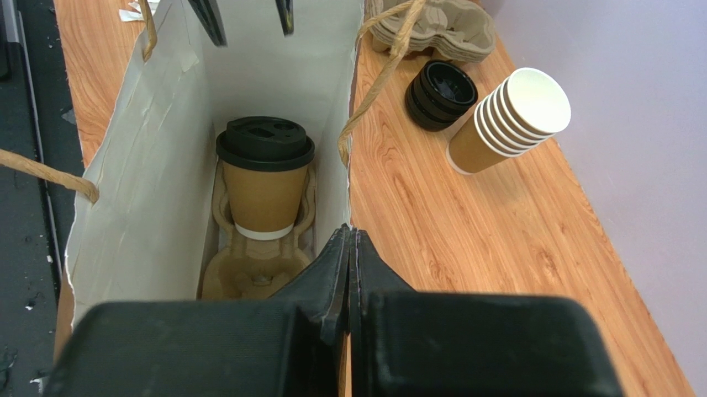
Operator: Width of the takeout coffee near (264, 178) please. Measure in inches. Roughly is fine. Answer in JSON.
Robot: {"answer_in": 3}
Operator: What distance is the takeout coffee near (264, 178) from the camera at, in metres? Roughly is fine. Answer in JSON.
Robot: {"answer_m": 0.30}
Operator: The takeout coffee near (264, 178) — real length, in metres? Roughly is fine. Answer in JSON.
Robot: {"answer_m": 0.11}
